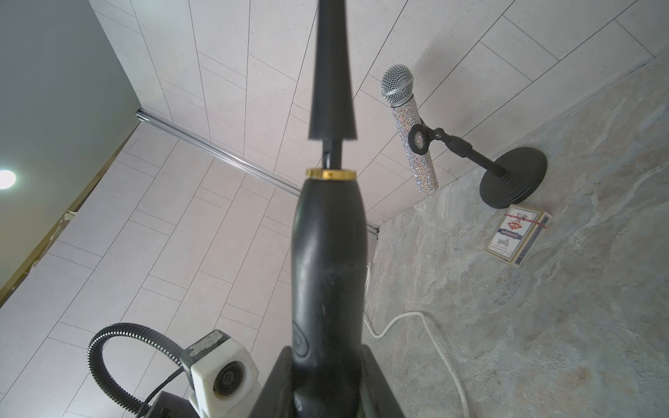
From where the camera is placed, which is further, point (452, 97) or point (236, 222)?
point (236, 222)

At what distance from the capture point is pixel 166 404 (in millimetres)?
220

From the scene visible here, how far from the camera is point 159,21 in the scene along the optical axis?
20.49 inches

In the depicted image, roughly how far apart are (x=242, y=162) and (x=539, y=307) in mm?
875

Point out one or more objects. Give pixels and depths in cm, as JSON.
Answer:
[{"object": "card box", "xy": [518, 239], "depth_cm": 37.6}]

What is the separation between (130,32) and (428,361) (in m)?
0.977

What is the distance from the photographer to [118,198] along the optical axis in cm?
74.8

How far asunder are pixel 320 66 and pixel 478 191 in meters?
0.571

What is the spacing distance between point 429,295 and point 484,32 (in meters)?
0.464

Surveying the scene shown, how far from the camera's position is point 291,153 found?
2.472ft

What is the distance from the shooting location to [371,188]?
0.776 m

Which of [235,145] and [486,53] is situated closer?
[486,53]

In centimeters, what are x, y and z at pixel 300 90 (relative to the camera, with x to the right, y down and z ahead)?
(-5.5, -28.8, 55.1)

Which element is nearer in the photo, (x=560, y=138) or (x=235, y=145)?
(x=560, y=138)

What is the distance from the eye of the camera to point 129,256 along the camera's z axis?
2.338 ft

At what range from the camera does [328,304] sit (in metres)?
0.062

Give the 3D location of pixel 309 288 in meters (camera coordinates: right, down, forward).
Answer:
(-0.004, 0.017, 0.062)

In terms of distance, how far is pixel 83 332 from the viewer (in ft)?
2.085
